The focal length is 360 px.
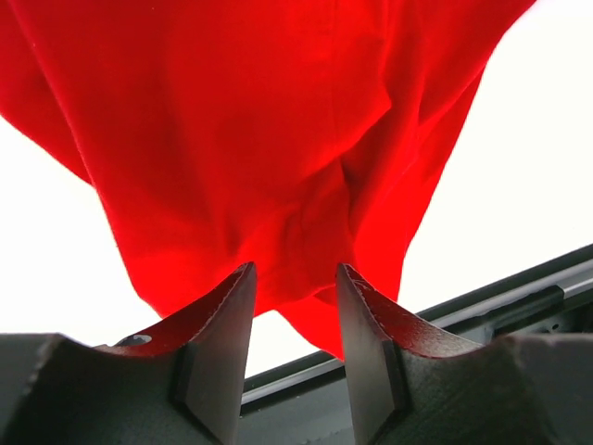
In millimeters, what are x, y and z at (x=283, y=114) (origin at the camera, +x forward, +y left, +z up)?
(138, 6, 43)

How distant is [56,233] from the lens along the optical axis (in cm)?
17.9

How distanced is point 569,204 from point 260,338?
0.230 m

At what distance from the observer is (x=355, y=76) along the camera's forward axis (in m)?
0.138

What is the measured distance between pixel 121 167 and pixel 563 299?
1.088 ft

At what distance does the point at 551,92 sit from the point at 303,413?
0.916 feet

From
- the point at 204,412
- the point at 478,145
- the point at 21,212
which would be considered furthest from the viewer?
the point at 478,145

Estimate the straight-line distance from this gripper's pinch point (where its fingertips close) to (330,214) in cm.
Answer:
3.8

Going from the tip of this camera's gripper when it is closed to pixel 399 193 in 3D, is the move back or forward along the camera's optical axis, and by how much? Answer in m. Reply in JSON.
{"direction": "forward", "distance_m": 0.056}

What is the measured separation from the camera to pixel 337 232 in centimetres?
17.3

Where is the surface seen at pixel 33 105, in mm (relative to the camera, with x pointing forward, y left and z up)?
(144, 106, 49)

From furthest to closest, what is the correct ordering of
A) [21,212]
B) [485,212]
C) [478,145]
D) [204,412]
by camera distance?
[485,212] → [478,145] → [21,212] → [204,412]

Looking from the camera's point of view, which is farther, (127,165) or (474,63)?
(474,63)

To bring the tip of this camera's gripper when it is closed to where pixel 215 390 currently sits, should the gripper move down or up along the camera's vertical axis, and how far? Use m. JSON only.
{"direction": "down", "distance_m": 0.018}

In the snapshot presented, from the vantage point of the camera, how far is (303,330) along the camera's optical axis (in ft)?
0.749

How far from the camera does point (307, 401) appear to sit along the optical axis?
0.287 metres

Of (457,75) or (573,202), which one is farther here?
(573,202)

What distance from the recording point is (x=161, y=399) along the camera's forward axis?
55mm

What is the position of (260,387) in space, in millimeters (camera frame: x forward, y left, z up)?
(271, 28, -119)

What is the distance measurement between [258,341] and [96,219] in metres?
0.127

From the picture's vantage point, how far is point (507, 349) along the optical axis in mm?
33

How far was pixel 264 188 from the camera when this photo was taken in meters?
0.148

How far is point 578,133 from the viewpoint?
0.714 ft

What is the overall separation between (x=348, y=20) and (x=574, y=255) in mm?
260

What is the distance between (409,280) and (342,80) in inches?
6.12

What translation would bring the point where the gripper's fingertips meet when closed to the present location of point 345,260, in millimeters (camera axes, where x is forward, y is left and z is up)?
(25, -24, 2)

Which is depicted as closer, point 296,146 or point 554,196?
point 296,146
